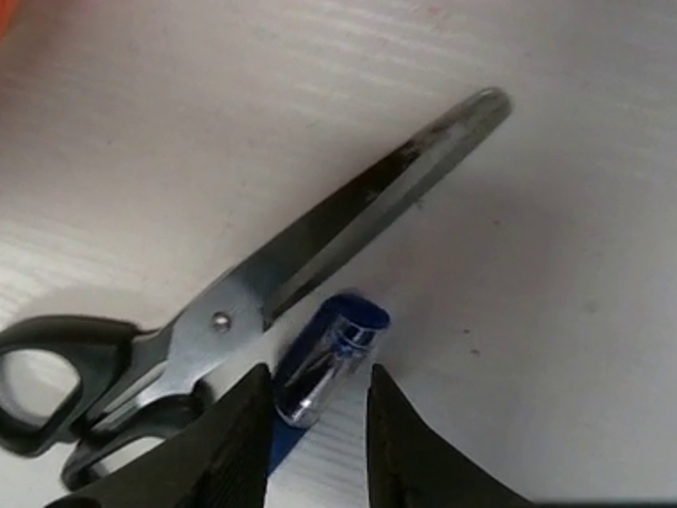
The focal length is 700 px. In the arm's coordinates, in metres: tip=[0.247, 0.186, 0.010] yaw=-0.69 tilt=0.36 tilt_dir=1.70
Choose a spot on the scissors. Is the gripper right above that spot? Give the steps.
Scissors: at (141, 387)
Going straight down, the gripper lands at: (320, 382)
Offset right in the picture ≈ -0.043 m
Offset up in the picture ≈ -0.011 m
Picture right, in the arm's axes = (cos(yaw), sin(yaw)) = (cos(-0.69), sin(-0.69)) = (0.771, -0.637)
Picture up, in the arm's axes = (-sin(yaw), cos(yaw)) = (0.637, 0.771)
Move = offset right × picture right + offset up × picture up = -0.043 × (0.771, -0.637) + (-0.011) × (0.637, 0.771) = (-0.040, 0.019) m
Goal = tip + move = (0.247, 0.186) + (-0.040, 0.019) = (0.207, 0.205) m
Distance to move = √((-0.040)² + 0.019²) = 0.044 m
Lined up (within 0.02 m)? 0.044 ≥ 0.02, so no
